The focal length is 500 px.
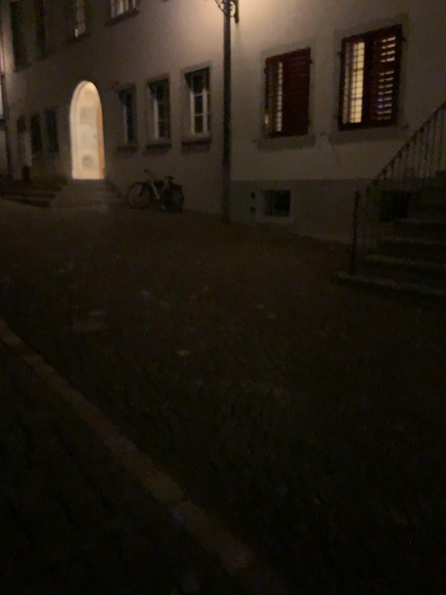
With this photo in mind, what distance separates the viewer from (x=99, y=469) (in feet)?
7.77

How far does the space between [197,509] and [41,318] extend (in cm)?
280

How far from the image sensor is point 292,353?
3.86m

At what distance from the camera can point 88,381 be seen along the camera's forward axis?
325 cm

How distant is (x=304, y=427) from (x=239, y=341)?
4.25 feet

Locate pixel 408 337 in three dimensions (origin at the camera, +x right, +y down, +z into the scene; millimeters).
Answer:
(1605, 396, 4301)

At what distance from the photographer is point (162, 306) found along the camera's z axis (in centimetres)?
486

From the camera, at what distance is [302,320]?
4629mm

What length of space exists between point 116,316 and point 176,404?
5.64 ft

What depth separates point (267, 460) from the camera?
8.28 ft

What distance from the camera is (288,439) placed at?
8.90ft

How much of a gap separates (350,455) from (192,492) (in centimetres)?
87

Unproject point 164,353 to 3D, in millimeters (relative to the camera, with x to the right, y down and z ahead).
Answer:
(-428, 467, 3752)

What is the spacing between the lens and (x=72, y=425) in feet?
8.94

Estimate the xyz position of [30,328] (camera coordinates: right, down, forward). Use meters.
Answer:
(-1.60, 0.31, 4.17)

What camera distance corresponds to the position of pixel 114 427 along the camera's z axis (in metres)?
2.73
